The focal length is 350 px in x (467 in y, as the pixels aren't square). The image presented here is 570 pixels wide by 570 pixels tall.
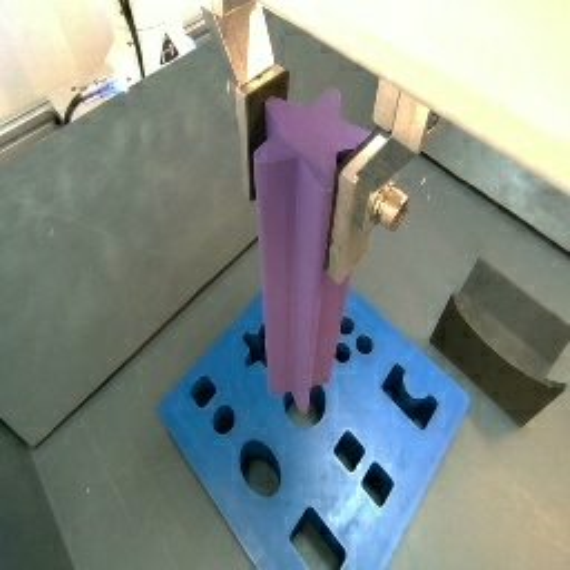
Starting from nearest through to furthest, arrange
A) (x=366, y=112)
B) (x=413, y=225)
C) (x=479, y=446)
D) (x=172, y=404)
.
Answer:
(x=172, y=404) < (x=479, y=446) < (x=413, y=225) < (x=366, y=112)

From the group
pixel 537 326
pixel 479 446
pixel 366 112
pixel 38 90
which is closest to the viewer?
pixel 479 446

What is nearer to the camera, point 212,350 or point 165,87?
point 212,350

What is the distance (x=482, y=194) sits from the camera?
0.552m

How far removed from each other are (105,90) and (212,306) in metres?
0.335

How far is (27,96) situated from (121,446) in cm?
61.4

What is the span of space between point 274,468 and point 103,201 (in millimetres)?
297

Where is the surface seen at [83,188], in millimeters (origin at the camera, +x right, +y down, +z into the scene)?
(-221, -84, 392)

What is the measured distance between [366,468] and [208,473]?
0.146 m

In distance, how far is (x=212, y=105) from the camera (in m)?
0.467

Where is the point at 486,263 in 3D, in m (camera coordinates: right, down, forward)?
(0.269, -0.023, 0.448)

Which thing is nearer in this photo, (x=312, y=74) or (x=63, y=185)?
(x=63, y=185)

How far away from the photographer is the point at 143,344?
43.9 centimetres

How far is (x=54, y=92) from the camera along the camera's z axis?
703mm

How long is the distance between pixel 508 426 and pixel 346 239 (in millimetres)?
371

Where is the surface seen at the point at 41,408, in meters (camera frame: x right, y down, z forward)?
(-0.260, 0.100, 0.378)

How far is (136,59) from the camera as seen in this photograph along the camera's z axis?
20.54 inches

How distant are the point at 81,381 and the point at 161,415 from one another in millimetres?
123

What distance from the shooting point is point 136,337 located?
43.0 centimetres

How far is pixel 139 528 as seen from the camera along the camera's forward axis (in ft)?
1.133

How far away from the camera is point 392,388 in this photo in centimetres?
38.4

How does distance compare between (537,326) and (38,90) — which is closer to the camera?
(537,326)

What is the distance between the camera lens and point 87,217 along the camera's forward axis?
15.59 inches
